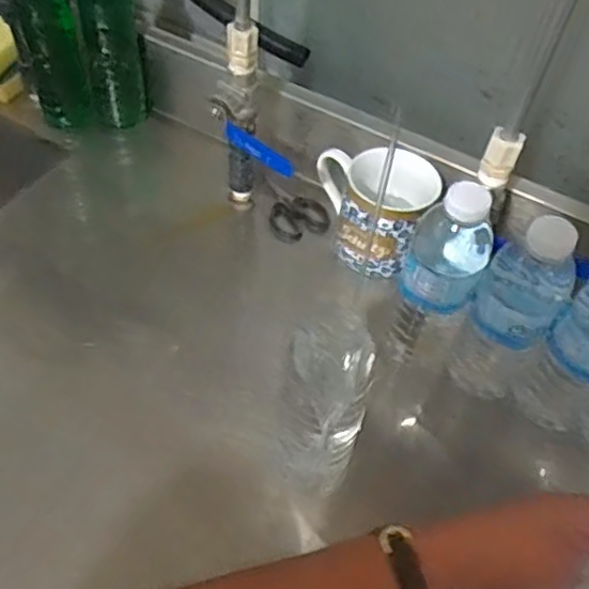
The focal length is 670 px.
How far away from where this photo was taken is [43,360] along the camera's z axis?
63.6 cm

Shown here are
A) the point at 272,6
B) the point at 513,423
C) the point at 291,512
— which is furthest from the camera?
the point at 272,6

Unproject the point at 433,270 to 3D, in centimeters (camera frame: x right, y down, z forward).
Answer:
(10.5, -1.8, 51.0)

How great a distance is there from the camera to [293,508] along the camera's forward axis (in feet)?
1.76

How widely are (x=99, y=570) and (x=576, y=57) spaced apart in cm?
59.7

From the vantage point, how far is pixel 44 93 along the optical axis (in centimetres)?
76.3

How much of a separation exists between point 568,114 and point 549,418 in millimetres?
280

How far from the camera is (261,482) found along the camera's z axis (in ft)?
1.81

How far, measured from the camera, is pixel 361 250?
2.170 ft

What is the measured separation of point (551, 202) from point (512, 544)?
1.139ft

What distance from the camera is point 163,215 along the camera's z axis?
83.0 centimetres

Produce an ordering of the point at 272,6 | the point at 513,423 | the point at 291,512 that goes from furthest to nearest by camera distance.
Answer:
the point at 272,6, the point at 513,423, the point at 291,512

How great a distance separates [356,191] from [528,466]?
293 millimetres

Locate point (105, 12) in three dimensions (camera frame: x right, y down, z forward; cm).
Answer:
(-20.1, -29.9, 69.9)

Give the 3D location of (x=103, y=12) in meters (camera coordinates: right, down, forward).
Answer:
(-0.204, -0.300, 0.701)

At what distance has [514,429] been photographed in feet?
1.95

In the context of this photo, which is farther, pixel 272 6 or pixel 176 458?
pixel 272 6

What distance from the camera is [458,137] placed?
73.1 centimetres

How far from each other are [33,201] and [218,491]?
379mm

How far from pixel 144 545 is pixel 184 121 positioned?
1.626 ft

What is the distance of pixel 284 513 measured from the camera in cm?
53.5

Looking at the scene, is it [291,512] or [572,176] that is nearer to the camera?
[291,512]

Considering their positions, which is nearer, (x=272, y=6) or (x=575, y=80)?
(x=575, y=80)
